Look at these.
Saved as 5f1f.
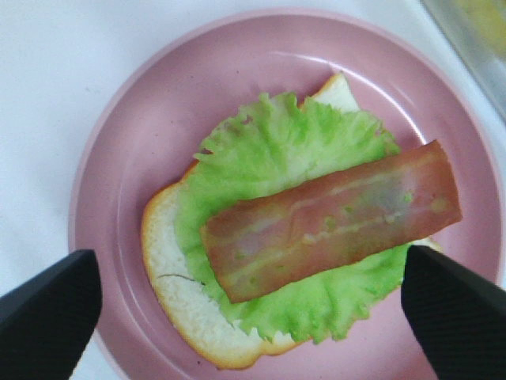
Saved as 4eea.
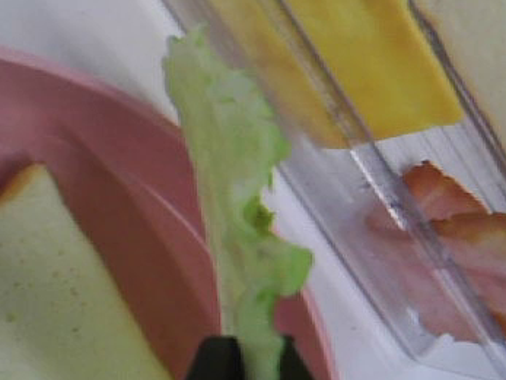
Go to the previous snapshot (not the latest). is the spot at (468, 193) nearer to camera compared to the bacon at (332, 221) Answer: No.
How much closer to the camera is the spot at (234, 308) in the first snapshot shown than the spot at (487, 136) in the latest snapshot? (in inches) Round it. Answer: 5 inches.
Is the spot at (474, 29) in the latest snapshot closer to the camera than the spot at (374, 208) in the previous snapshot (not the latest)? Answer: No.
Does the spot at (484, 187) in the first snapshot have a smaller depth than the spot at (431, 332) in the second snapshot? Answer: Yes.
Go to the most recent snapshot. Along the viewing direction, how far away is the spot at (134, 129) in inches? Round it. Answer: 7 inches.
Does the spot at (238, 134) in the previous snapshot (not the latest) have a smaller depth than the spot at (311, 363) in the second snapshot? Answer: Yes.
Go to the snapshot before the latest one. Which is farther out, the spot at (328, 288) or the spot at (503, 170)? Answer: The spot at (503, 170).
